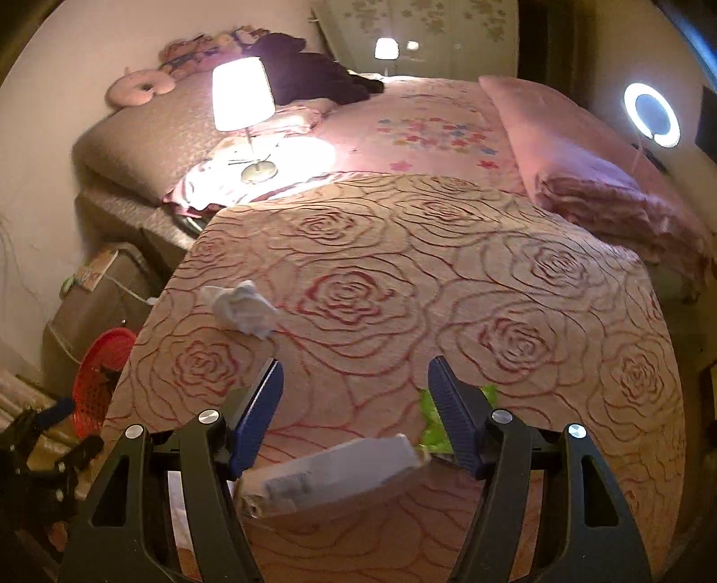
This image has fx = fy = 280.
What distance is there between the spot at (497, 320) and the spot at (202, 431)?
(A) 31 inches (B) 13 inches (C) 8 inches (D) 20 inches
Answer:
(C)
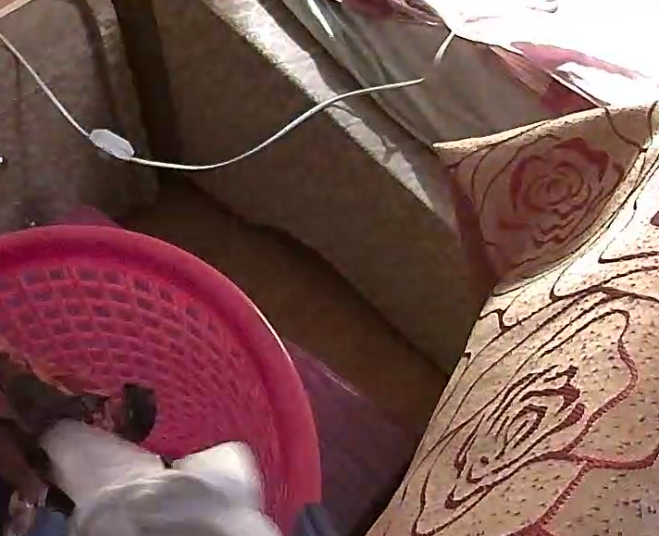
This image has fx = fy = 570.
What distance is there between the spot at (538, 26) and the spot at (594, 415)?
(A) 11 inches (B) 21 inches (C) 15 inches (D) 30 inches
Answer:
(B)
